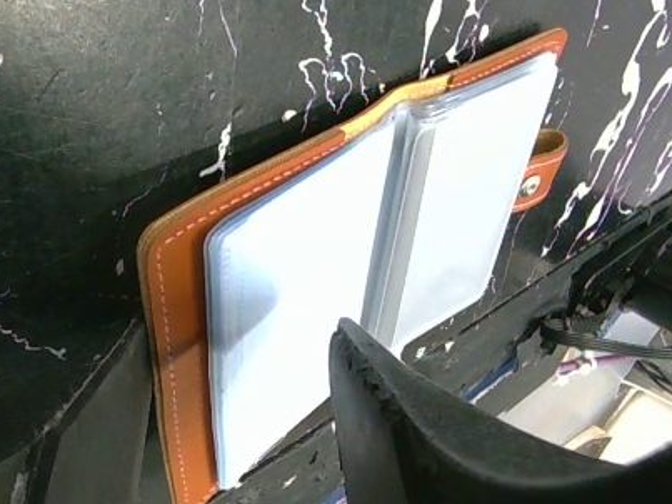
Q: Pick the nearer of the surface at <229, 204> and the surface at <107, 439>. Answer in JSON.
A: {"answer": "surface at <107, 439>"}
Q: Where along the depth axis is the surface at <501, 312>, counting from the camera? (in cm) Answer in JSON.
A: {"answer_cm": 34.0}
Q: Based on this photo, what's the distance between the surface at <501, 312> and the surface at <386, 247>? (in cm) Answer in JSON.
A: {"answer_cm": 16.7}
